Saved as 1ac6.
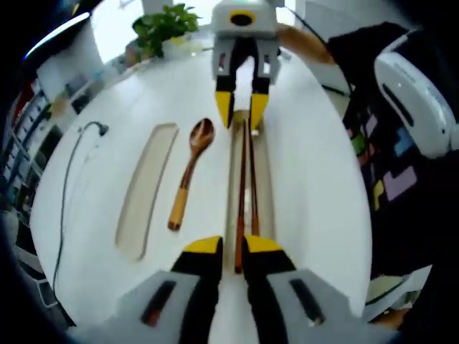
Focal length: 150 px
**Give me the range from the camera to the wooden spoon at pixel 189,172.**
8.1 in.

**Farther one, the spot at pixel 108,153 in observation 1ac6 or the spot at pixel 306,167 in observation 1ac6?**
The spot at pixel 108,153 in observation 1ac6.

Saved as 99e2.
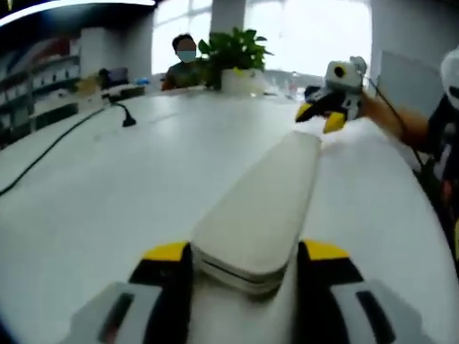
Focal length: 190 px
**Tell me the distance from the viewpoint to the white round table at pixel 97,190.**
7.0 in.

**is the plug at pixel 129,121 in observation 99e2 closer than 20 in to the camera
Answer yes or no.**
Yes.

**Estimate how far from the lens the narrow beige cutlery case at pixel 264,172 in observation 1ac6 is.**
8.0 in.

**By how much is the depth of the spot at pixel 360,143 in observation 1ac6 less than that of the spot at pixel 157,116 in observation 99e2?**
10.3 in.

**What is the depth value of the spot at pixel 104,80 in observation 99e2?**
99.8 in.

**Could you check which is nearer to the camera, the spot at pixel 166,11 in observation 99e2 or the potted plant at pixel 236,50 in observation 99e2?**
The potted plant at pixel 236,50 in observation 99e2.

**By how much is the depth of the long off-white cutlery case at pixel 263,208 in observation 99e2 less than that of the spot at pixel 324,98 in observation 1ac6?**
7.6 in.

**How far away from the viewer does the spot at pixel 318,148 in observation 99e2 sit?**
9.3 in.

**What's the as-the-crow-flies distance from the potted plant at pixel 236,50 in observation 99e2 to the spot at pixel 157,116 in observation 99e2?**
24.5 in.

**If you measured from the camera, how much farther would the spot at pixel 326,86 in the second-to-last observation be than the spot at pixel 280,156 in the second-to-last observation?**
55.7 in.

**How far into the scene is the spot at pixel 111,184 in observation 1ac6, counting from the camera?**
8.1 in.

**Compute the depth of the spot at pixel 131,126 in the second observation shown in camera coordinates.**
15.7 in.

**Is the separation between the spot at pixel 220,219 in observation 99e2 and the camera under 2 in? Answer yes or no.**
No.

